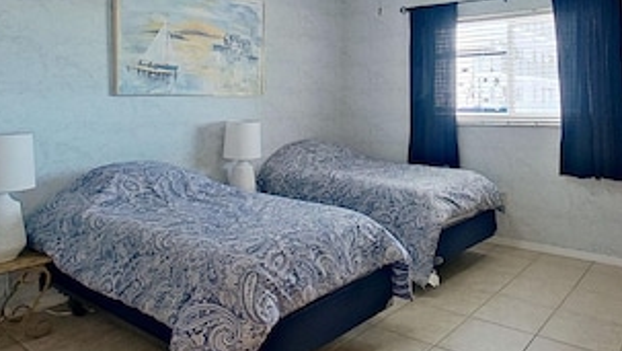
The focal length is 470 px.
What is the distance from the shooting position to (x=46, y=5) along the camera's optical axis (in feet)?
10.4

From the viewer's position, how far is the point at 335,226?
2377 millimetres

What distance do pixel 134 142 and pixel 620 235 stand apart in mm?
3599

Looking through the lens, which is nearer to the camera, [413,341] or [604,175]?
[413,341]

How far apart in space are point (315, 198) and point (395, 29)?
1.93 meters

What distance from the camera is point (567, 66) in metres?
3.27

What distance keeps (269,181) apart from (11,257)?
1874mm

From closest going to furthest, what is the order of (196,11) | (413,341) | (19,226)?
(413,341) < (19,226) < (196,11)

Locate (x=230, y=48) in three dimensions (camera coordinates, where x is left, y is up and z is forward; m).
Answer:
(0.58, 1.03, 3.97)

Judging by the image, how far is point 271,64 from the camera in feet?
14.3

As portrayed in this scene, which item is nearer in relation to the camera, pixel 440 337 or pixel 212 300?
pixel 212 300

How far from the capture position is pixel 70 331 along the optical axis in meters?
2.93

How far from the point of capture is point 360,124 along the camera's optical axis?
4891mm

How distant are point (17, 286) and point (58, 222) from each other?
46 centimetres

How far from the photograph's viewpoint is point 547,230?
3.57m

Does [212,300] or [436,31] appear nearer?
[212,300]

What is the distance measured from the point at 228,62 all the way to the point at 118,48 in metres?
0.84

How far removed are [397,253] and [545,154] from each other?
191 centimetres

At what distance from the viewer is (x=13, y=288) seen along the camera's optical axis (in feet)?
10.2

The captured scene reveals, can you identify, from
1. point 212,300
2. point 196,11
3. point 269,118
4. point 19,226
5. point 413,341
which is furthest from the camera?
point 269,118

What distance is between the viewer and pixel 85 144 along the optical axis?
11.1 ft

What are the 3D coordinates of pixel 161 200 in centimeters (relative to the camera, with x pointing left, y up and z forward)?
(87, -15, 316)

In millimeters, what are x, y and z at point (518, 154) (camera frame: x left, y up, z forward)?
(-1779, 173, 3705)
